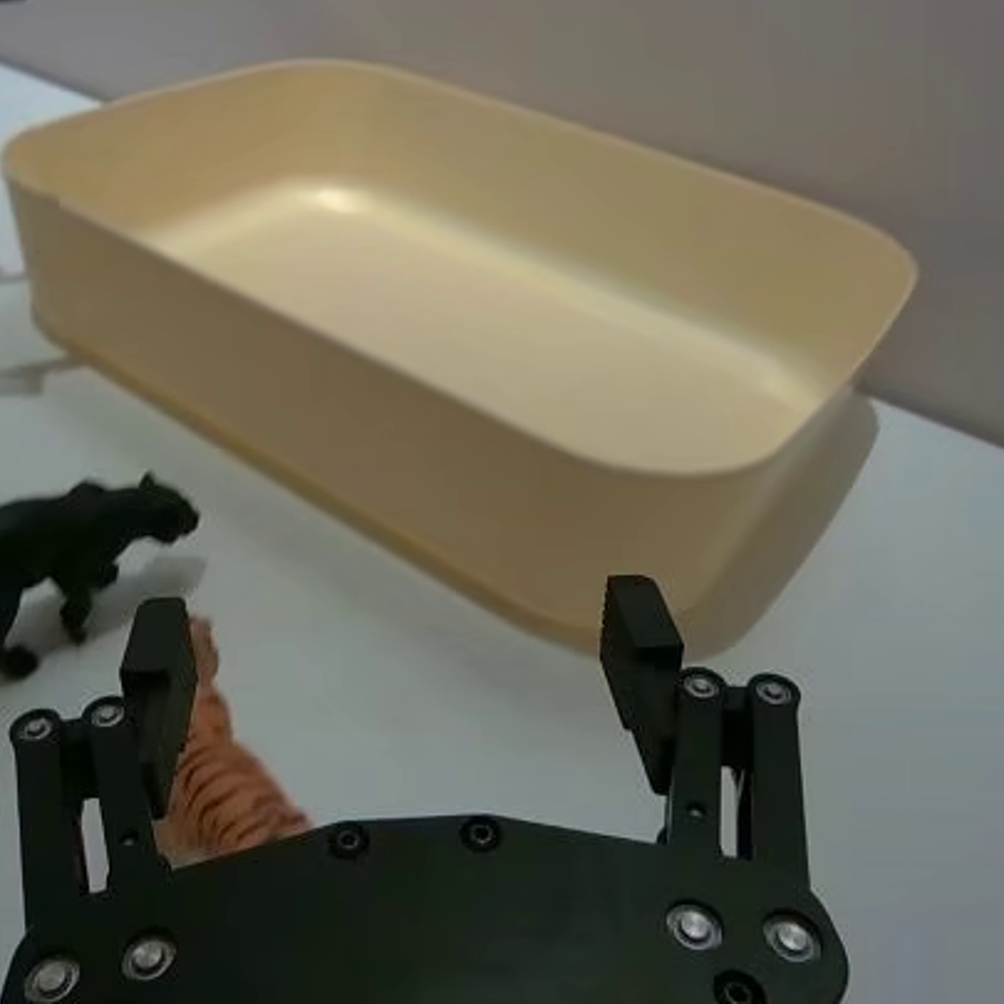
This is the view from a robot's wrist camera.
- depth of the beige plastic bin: 47.6 cm
